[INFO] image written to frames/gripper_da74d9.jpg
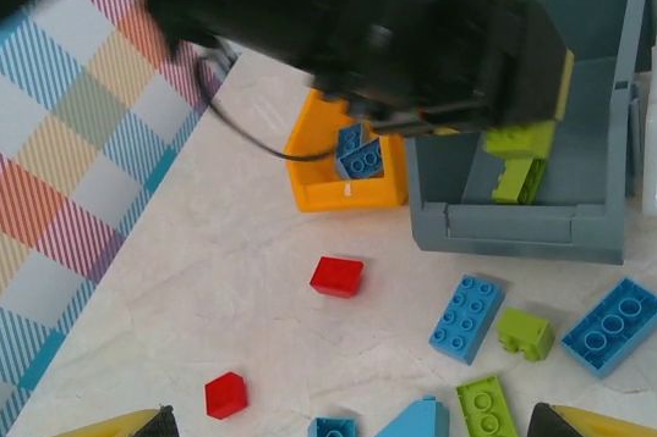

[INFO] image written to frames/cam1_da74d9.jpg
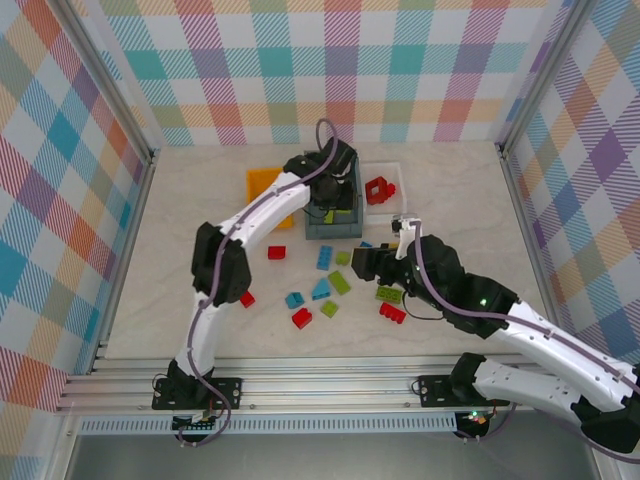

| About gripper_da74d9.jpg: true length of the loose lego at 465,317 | 2.6 inches |
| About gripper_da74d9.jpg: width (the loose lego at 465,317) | 1.4 inches |
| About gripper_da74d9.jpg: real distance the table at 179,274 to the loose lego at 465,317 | 15.0 inches |
